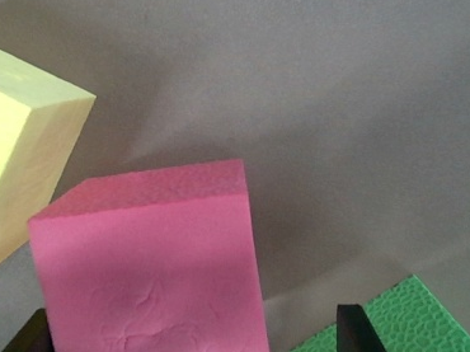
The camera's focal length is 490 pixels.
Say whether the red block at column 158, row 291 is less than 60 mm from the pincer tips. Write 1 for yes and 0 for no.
1

